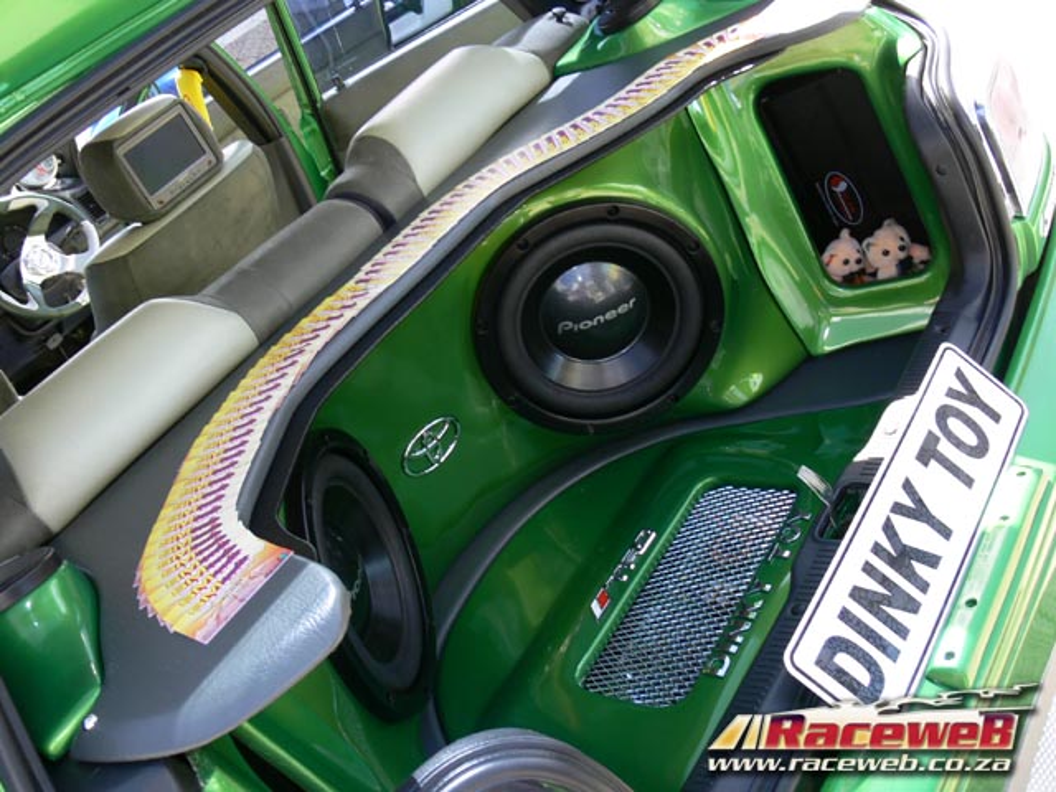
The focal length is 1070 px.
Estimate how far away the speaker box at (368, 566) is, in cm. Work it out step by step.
Endpoints: (317, 435), (410, 715)
Real size ≈ 31.7 cm
Size in pixels = √((410 - 317)² + (715 - 435)²) = 295 px
Depth = focal length × real size / size in pixels = 1070 × 31.7 / 295 = 115.0 cm
